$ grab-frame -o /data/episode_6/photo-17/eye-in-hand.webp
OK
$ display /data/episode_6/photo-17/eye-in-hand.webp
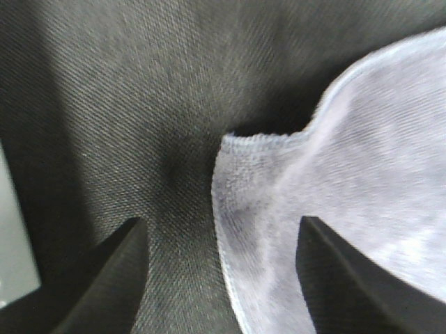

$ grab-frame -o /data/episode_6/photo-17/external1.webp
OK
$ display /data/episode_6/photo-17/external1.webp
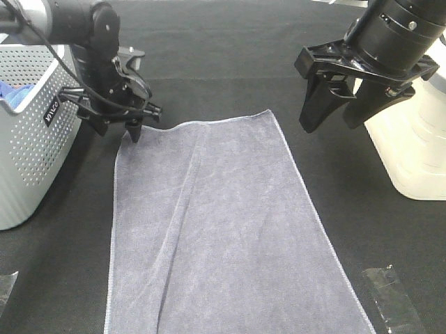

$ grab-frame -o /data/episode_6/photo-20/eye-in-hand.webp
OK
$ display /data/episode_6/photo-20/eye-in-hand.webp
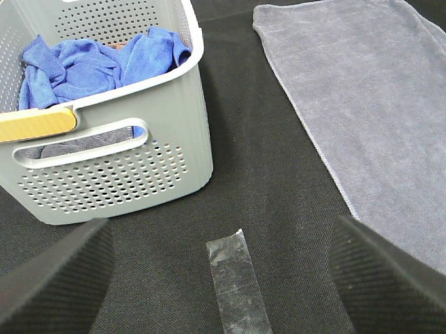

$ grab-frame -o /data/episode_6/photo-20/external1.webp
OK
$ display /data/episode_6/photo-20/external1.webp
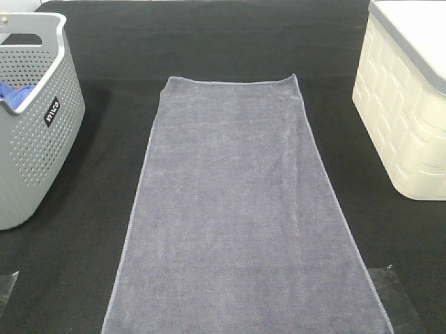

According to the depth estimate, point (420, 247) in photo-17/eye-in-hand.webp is 14.8 centimetres from the camera.
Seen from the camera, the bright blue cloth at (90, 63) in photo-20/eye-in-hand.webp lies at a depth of 51.7 centimetres.
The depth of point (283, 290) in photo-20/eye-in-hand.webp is 34.8 centimetres.
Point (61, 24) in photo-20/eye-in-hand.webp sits 58.2 centimetres from the camera.
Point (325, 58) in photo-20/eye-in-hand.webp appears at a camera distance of 59.1 centimetres.
